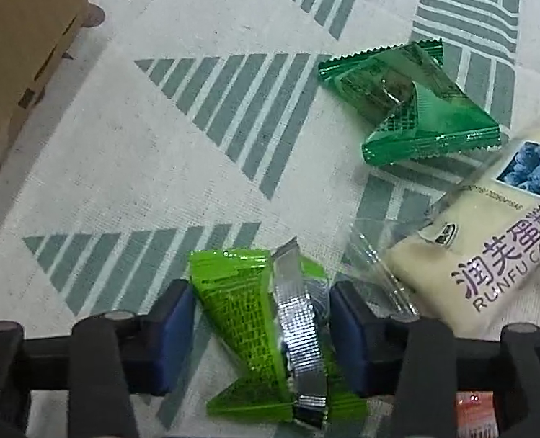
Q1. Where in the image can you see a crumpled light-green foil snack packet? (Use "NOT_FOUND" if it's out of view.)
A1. <268, 333>

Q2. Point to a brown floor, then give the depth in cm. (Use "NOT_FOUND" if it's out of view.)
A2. NOT_FOUND

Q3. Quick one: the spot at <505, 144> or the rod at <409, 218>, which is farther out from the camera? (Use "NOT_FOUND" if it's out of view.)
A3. NOT_FOUND

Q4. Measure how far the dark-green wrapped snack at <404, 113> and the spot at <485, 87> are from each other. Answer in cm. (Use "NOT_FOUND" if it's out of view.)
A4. 7.1 cm

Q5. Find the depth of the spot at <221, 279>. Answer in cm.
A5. 14.2 cm

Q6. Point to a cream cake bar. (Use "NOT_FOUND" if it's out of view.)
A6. <506, 226>

